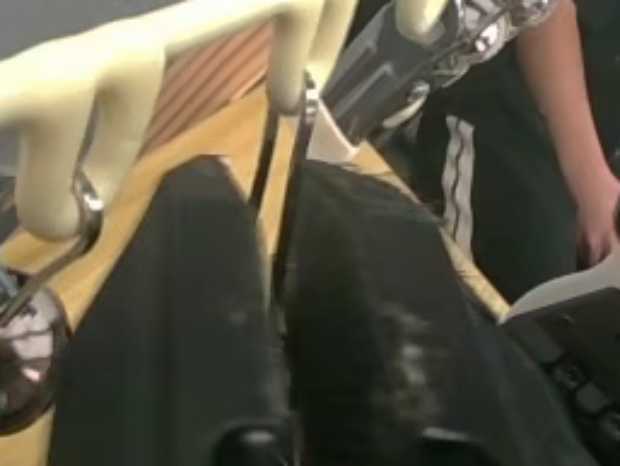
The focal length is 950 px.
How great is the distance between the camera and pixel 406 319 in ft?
0.238

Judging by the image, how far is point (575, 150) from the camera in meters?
1.044

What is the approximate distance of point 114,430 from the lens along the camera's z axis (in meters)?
0.068

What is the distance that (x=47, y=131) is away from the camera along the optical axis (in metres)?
0.086

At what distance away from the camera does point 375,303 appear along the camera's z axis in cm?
7.3

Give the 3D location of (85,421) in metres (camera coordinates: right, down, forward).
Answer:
(-0.016, 0.014, 0.069)

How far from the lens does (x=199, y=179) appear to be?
0.086 meters

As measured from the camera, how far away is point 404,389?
6.9 centimetres

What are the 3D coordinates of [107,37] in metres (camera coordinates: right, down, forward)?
(-0.020, -0.019, 0.090)

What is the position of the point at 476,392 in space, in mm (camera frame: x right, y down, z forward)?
(11, 11, 70)

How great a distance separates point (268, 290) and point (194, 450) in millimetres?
14

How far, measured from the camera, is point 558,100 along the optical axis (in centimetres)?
104.1

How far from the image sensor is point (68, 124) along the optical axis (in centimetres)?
8.6
